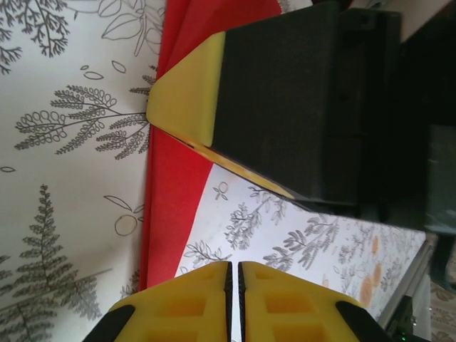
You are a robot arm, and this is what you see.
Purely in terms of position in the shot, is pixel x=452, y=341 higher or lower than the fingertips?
lower
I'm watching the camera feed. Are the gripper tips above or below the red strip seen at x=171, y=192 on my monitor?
below
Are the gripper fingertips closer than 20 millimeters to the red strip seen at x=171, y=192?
no
